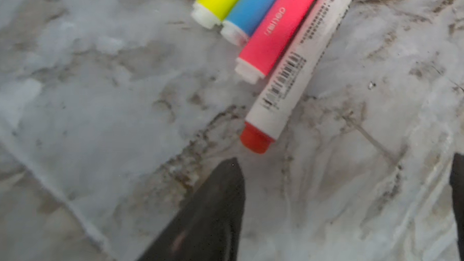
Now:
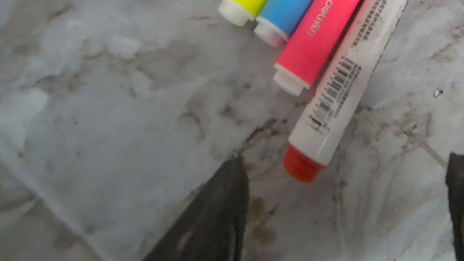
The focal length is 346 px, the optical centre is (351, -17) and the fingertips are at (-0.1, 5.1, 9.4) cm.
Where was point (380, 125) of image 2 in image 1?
[323, 111]
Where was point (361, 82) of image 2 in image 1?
[306, 72]
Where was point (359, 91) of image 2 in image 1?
[304, 80]
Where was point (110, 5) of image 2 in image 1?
[99, 11]
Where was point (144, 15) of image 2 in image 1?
[128, 20]
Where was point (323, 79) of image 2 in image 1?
[276, 70]
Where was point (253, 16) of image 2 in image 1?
[220, 20]
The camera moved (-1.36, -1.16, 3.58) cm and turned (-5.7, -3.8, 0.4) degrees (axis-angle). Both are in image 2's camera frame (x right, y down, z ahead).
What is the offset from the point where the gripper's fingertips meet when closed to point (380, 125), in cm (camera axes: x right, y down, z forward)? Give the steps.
Match in image 1: (323, 111)
Lens distortion: small
Corrected for the turn = (323, 111) rotated by (5.7, 3.8, -0.4) degrees = (347, 73)
Disparity in y = 73 − 125 = -52 px
Pixels from centre = 73 − (-17) = 90 px
Depth = (focal length × move down − pixels from centre × move ahead) ÷ disparity = (346 × (-1.16) − 90 × 3.58) ÷ (-52) = (-401.36 − 322.2) ÷ (-52) = -723.56 ÷ (-52) = 13.9 cm
Right of the camera ≈ 1.1 cm
Down from the camera ≈ 5.3 cm
From the fingertips = (right, down, depth) − fingertips = (1.1, 5.3, 13.9) − (-0.1, 5.1, 9.4) = (1.2, 0.2, 4.5) cm
Is that point where the fingertips would close? no
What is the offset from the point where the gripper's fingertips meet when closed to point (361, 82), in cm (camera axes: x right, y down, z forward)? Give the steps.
Match in image 1: (306, 72)
Lens distortion: small
Corrected for the turn = (306, 72) rotated by (5.7, 3.8, -0.4) degrees = (330, 36)
Disparity in y = 36 − 82 = -46 px
Pixels from centre = 36 − (-17) = 53 px
Depth = (focal length × move down − pixels from centre × move ahead) ÷ disparity = (346 × (-1.16) − 53 × 3.58) ÷ (-46) = (-401.36 − 189.74) ÷ (-46) = -591.1 ÷ (-46) = 12.8 cm
Right of the camera ≈ 0.4 cm
Down from the camera ≈ 3.4 cm
From the fingertips = (right, down, depth) − fingertips = (0.4, 3.4, 12.8) − (-0.1, 5.1, 9.4) = (0.5, -1.7, 3.4) cm
Is that point where the fingertips would close? no
